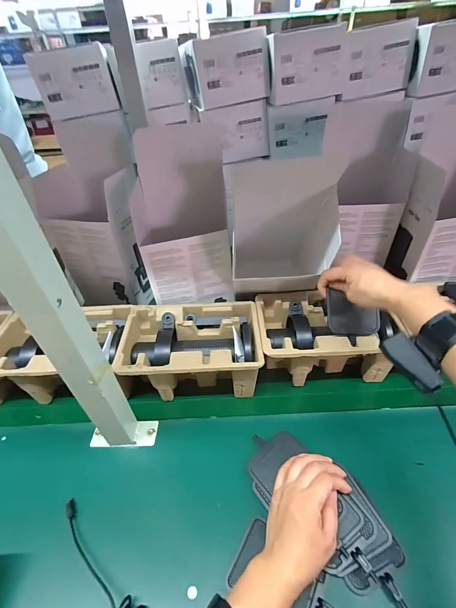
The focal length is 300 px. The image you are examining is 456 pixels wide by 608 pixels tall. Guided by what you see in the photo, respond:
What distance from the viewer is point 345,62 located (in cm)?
61.0

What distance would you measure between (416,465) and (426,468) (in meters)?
0.015

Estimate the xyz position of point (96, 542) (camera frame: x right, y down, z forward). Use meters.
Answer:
(-0.166, 0.300, 0.372)

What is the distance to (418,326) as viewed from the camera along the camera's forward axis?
343 mm

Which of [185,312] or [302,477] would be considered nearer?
[302,477]

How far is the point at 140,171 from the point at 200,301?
0.249 metres

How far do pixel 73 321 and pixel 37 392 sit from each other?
275mm

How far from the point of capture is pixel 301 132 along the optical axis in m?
0.684

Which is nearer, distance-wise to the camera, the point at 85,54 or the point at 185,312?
the point at 185,312

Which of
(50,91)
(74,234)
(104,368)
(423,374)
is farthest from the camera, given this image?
(50,91)

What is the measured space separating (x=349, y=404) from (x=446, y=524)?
199 millimetres

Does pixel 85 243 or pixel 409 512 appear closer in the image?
pixel 409 512

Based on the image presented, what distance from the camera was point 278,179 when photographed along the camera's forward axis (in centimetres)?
74.1

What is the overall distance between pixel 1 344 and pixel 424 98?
3.157 ft

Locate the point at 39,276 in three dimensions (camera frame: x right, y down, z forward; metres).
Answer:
(-0.163, -0.023, 0.256)

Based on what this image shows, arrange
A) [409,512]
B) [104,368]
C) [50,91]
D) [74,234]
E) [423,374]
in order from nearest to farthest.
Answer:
[423,374] < [104,368] < [409,512] < [74,234] < [50,91]

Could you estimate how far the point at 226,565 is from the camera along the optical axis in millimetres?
342

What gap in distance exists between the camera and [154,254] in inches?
19.07

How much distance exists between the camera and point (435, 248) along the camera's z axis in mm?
509

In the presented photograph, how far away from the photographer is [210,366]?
44.2 centimetres

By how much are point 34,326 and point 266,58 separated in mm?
670

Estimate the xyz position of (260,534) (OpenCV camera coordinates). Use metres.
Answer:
(0.039, 0.278, 0.358)

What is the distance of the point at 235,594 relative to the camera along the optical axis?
295mm
